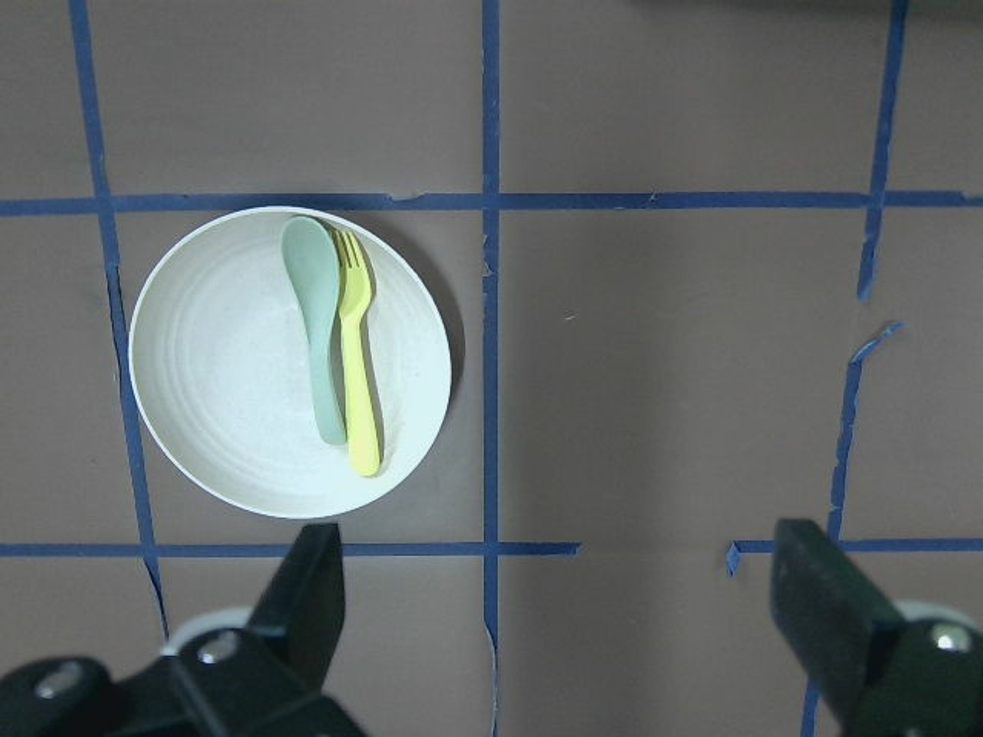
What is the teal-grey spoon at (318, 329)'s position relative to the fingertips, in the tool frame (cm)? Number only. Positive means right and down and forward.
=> (-13.2, -0.2, 28.6)
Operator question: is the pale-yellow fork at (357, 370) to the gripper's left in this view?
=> Yes.
